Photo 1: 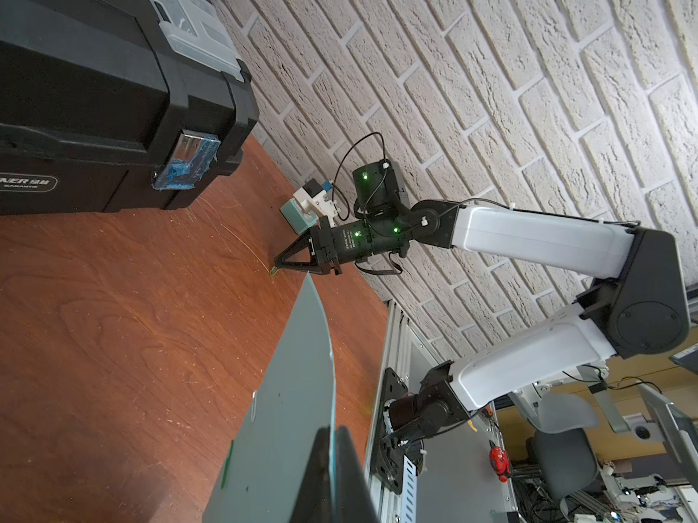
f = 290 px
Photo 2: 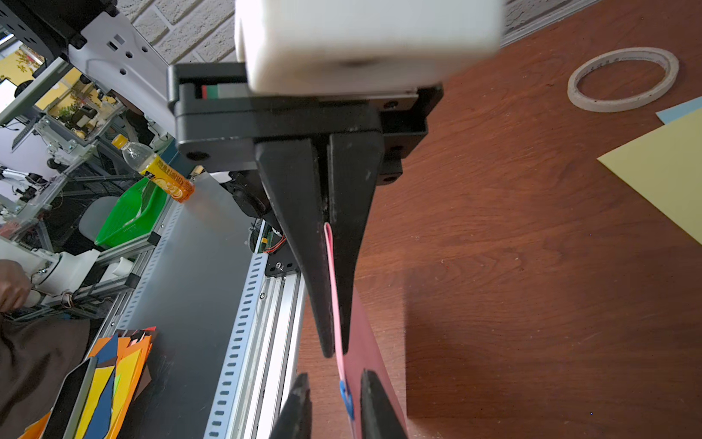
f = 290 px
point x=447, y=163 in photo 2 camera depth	40.8 cm
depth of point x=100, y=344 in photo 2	55.8 cm
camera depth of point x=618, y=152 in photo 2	31.0 cm
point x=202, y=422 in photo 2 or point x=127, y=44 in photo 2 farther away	point x=202, y=422 in photo 2
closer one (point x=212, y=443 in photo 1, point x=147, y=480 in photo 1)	point x=147, y=480 in photo 1
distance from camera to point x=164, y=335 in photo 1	29.7 cm
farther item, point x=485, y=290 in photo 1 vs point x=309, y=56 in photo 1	point x=485, y=290 in photo 1
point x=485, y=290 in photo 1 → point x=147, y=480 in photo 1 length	68.8 cm
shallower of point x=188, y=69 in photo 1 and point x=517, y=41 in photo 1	point x=188, y=69 in photo 1
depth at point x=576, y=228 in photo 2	28.9 cm
